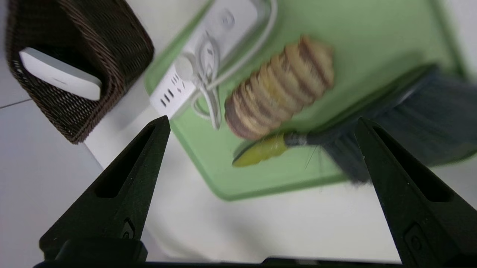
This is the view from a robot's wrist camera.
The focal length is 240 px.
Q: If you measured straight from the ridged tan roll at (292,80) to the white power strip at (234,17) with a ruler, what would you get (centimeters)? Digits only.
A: 9.1
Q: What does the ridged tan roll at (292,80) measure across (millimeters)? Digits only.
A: 63
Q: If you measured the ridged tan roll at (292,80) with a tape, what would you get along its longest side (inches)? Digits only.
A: 5.8
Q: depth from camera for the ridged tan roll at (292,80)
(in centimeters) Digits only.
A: 23.7
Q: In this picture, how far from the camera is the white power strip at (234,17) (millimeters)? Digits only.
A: 251
